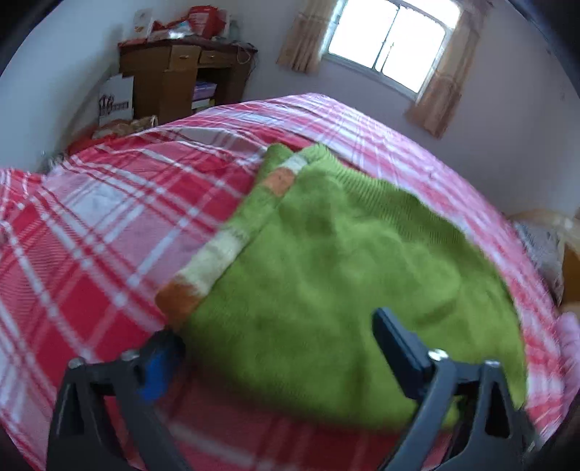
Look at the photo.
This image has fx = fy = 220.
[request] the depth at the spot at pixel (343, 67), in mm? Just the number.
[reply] 1430
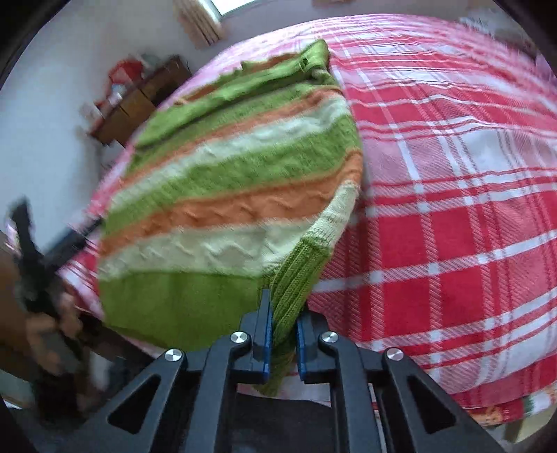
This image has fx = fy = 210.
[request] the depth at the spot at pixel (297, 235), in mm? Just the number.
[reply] 134
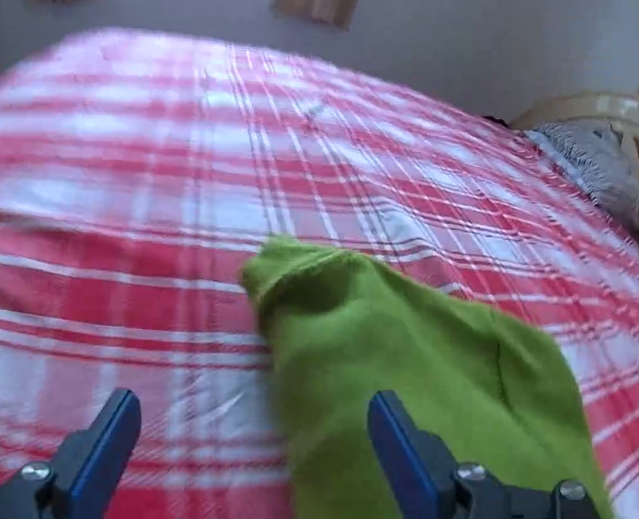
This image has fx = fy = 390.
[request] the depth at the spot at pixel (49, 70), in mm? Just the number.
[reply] 516
